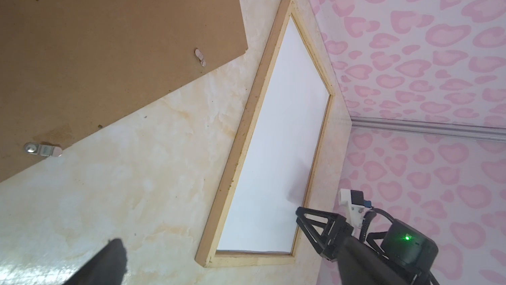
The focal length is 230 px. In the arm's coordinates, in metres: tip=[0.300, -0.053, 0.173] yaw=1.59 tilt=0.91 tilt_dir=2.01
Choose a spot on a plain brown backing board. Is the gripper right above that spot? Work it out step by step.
Plain brown backing board: pixel (68, 15)
Where the gripper would land: (85, 166)
Error right in the image ≈ -0.004 m
Error up in the image ≈ 0.117 m
Image right, in the arm's axes = (cos(yaw), sin(yaw)) = (cos(1.59), sin(1.59)) = (-0.019, 1.000)
Image up, in the arm's axes = (-sin(yaw), cos(yaw)) = (-1.000, -0.019)
Move = error right × image right + error up × image up = -0.004 × (-0.019, 1.000) + 0.117 × (-1.000, -0.019) = (-0.117, -0.006) m
New position = tip + move = (0.300, -0.053) + (-0.117, -0.006) = (0.183, -0.059) m
Distance to move = √((-0.117)² + (-0.006)²) = 0.117 m
Lined up (within 0.02 m)? 0.117 ≥ 0.02, so no
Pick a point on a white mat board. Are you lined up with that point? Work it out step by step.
White mat board: pixel (260, 228)
Where the gripper would land: (85, 166)
Error right in the image ≈ 0.281 m
Error up in the image ≈ -0.185 m
Image right, in the arm's axes = (cos(yaw), sin(yaw)) = (cos(1.59), sin(1.59)) = (-0.019, 1.000)
Image up, in the arm's axes = (-sin(yaw), cos(yaw)) = (-1.000, -0.019)
Move = error right × image right + error up × image up = 0.281 × (-0.019, 1.000) + (-0.185) × (-1.000, -0.019) = (0.180, 0.285) m
New position = tip + move = (0.300, -0.053) + (0.180, 0.285) = (0.480, 0.232) m
Distance to move = √(0.180² + 0.285²) = 0.337 m
Lined up (within 0.02 m)? 0.337 ≥ 0.02, so no
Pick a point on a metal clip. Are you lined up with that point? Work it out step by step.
Metal clip: pixel (34, 148)
Where the gripper would land: (85, 166)
Error right in the image ≈ -0.033 m
Error up in the image ≈ 0.023 m
Image right, in the arm's axes = (cos(yaw), sin(yaw)) = (cos(1.59), sin(1.59)) = (-0.019, 1.000)
Image up, in the arm's axes = (-sin(yaw), cos(yaw)) = (-1.000, -0.019)
Move = error right × image right + error up × image up = -0.033 × (-0.019, 1.000) + 0.023 × (-1.000, -0.019) = (-0.022, -0.033) m
New position = tip + move = (0.300, -0.053) + (-0.022, -0.033) = (0.278, -0.086) m
Distance to move = √((-0.022)² + (-0.033)²) = 0.040 m
Lined up (within 0.02 m)? 0.040 ≥ 0.02, so no
